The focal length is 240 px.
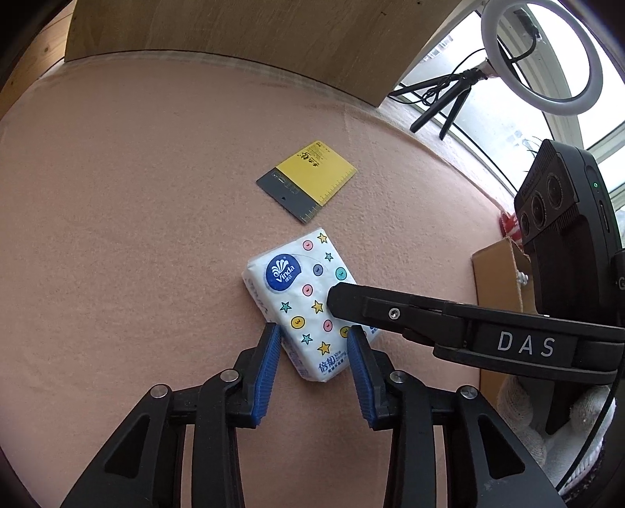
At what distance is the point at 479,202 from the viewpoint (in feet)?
1.280

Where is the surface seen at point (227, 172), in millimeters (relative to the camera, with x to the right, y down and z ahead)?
(-63, -69, 158)

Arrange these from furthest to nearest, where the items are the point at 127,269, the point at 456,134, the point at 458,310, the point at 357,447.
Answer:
the point at 456,134, the point at 357,447, the point at 127,269, the point at 458,310

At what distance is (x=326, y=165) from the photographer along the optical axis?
0.204m

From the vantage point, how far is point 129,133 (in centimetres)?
12.9

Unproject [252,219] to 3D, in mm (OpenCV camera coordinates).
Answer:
(-42, -31, 155)

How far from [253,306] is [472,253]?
31.0cm

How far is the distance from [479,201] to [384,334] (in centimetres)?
40.6

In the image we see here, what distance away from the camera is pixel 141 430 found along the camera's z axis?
0.045 meters

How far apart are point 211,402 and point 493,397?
0.286 m

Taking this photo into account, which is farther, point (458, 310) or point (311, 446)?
point (311, 446)

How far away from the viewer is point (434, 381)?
181 mm

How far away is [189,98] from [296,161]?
129mm

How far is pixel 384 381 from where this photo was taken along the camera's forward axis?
0.074 metres

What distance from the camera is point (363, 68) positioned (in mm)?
260

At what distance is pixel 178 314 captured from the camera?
0.115m

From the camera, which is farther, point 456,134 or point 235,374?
point 456,134

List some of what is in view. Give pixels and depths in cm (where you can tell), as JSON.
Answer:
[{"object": "counter", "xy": [136, 176], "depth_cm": 12.4}, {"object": "ring light", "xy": [540, 58]}, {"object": "small black tripod", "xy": [441, 102], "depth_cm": 30.7}]
